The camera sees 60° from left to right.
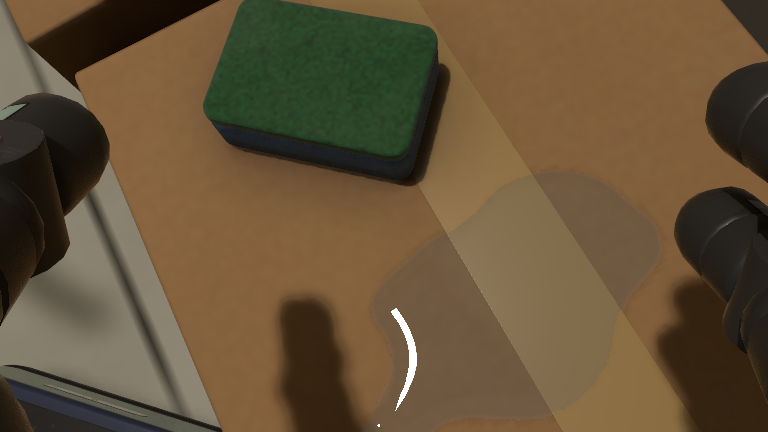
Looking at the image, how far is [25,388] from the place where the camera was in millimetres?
771

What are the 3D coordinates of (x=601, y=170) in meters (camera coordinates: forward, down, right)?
(0.301, -0.021, 0.098)

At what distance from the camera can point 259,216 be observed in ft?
1.019

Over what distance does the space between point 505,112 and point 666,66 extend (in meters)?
0.079

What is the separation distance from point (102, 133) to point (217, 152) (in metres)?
0.174

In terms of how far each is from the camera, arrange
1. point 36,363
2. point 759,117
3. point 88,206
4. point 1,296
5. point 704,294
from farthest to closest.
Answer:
point 88,206 → point 36,363 → point 704,294 → point 759,117 → point 1,296

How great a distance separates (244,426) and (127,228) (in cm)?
89.8

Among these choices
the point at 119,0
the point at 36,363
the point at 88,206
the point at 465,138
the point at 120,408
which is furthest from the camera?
the point at 88,206

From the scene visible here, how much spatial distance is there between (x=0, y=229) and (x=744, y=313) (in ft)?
0.446

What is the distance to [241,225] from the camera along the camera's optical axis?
1.017 ft

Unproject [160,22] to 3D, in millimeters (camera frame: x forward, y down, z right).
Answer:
(394, -114, -132)

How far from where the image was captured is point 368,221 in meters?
0.305

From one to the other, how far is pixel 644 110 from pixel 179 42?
23.2 cm

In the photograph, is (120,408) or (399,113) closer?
(399,113)

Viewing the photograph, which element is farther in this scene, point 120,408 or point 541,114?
point 120,408

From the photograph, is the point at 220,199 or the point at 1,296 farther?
the point at 220,199

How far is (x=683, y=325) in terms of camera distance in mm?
278

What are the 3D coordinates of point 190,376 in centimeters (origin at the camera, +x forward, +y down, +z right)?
(101.6, 24.5, -29.5)

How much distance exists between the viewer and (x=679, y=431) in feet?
0.870

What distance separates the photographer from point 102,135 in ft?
0.490

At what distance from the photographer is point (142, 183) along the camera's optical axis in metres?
0.322

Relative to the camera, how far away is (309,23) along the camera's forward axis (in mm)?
302

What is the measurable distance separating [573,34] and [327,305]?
17.5cm
